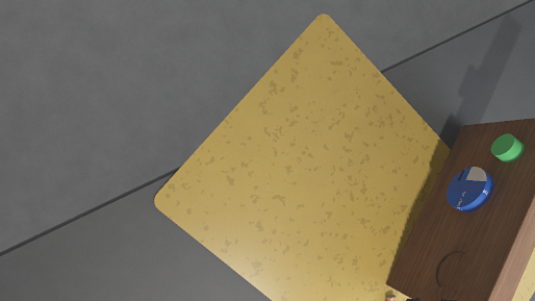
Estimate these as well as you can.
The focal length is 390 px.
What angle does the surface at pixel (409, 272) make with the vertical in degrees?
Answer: 0 deg
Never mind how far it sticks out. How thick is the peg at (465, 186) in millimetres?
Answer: 47 mm
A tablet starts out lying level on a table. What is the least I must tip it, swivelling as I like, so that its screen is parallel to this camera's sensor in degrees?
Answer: 16 deg
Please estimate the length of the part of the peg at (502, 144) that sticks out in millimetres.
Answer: 14 mm
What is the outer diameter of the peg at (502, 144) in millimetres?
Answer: 24 mm
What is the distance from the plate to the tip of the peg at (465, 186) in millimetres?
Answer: 11 mm
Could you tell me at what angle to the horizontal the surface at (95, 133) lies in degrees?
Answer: 0 deg
